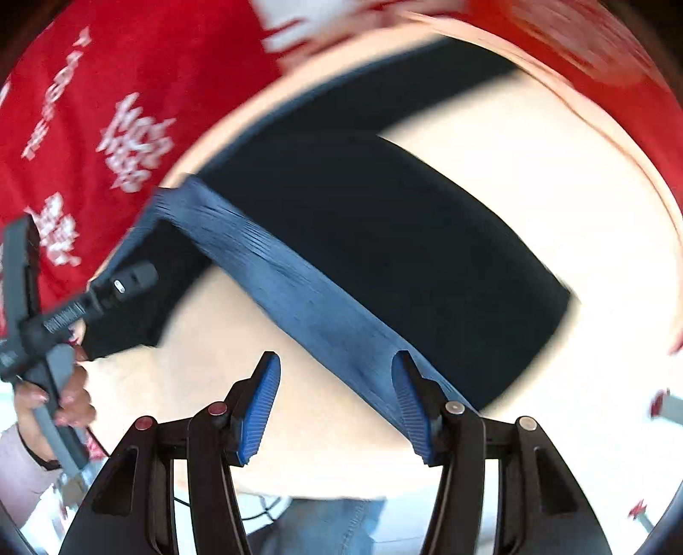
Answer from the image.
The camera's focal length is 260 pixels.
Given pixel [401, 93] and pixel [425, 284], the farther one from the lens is pixel [401, 93].
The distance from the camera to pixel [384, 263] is 21 centimeters.
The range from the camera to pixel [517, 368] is 17 centimeters.
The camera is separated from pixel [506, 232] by 19 centimeters.
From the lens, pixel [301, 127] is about 28 centimeters away.
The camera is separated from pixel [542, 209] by 18 centimeters.
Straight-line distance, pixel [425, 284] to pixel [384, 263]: 4 centimeters.
